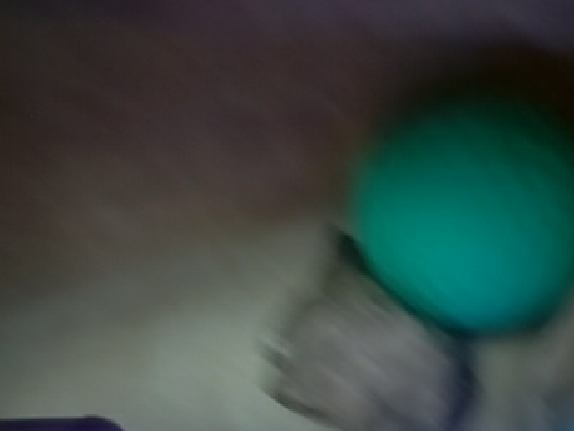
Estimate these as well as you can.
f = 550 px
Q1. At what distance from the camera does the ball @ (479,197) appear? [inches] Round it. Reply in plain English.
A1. The distance between the lens and the ball @ (479,197) is 3 in.

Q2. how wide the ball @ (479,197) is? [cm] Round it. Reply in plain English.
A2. The estimated width of the ball @ (479,197) is 4 cm.

